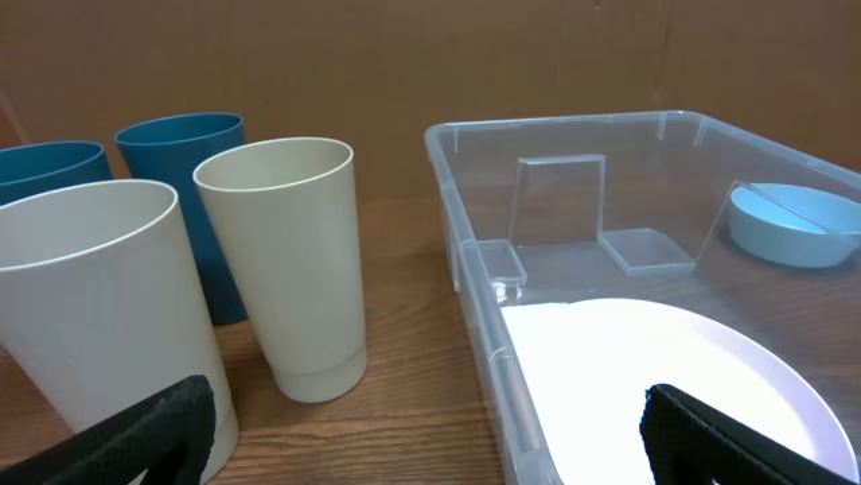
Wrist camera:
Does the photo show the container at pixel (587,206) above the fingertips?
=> yes
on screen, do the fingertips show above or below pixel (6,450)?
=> above
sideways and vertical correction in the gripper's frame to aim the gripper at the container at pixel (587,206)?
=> right: 166 millimetres; down: 98 millimetres
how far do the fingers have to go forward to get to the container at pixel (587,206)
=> 369 millimetres
